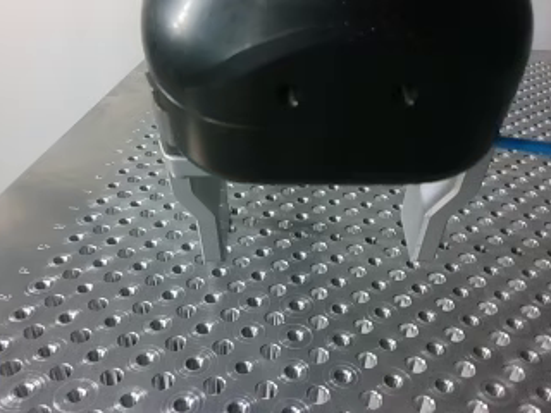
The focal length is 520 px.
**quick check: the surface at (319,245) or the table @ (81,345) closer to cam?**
The table @ (81,345)

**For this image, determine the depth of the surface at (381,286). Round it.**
26 centimeters

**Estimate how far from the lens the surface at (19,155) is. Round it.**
137 centimeters

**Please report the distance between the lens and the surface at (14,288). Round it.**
24 centimeters

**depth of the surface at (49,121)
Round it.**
131 centimeters

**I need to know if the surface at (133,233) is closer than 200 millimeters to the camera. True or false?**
False

